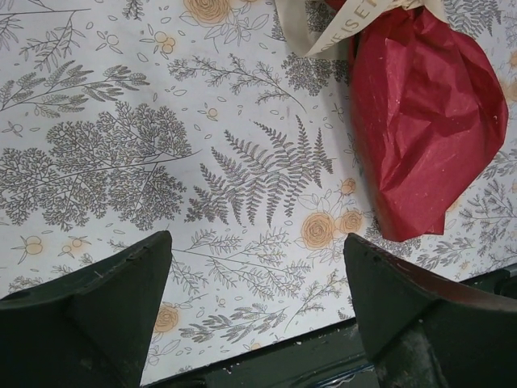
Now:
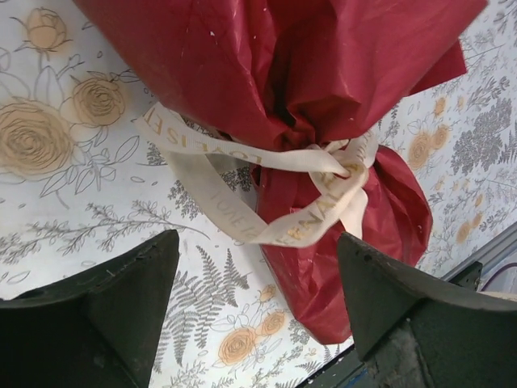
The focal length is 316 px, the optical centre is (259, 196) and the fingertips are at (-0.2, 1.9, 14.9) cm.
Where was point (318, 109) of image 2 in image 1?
out of view
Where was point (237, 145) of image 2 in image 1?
out of view
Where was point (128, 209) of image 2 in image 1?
[253, 66]
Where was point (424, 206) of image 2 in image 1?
[498, 90]
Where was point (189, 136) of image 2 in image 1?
out of view
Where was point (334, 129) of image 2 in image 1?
out of view
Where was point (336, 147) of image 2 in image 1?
out of view
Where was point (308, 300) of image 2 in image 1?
[391, 168]
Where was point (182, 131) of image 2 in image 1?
out of view
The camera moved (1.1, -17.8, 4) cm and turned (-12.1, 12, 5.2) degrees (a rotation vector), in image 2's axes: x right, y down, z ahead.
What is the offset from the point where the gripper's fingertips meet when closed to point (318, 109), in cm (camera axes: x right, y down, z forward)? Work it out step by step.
Same point in image 1: out of view, so can't triangulate
Depth by eye ≈ 13.4 cm
Right of the camera = (x - centre x) * depth / focal length = (318 - 259) * 13.4 / 316 = 2.5 cm
Down from the camera = (y - centre y) * depth / focal length = (109 - 196) * 13.4 / 316 = -3.7 cm
Offset = (right, down, depth) - fingertips = (2.5, -3.7, 13.4) - (-0.2, 1.9, 14.9) = (2.7, -5.6, -1.5) cm
Between the fingers? no
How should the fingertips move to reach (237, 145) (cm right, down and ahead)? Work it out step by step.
Same point in image 1: out of view, so can't triangulate
Depth by eye ≈ 14.4 cm
Right of the camera = (x - centre x) * depth / focal length = (237 - 259) * 14.4 / 316 = -1.0 cm
Down from the camera = (y - centre y) * depth / focal length = (145 - 196) * 14.4 / 316 = -2.3 cm
Offset = (right, down, depth) - fingertips = (-1.0, -2.3, 14.4) - (-0.2, 1.9, 14.9) = (-0.8, -4.2, -0.5) cm
Between the fingers? no
